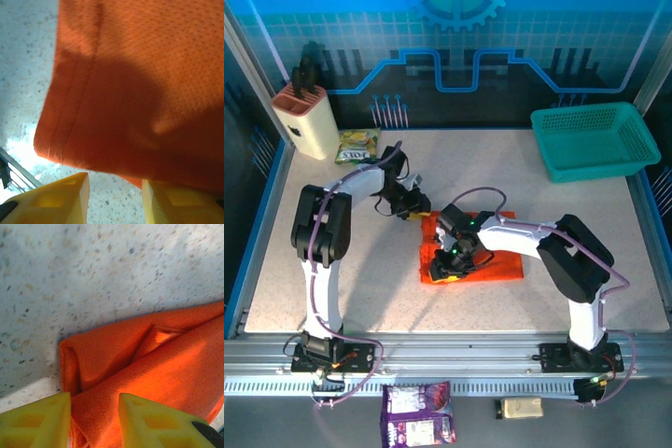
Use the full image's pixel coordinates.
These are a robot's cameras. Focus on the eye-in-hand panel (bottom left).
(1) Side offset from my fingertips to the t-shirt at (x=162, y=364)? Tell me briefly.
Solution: Probably 47 millimetres to the right.
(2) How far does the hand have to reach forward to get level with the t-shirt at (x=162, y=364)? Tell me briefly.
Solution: The t-shirt at (x=162, y=364) is 37 millimetres ahead.
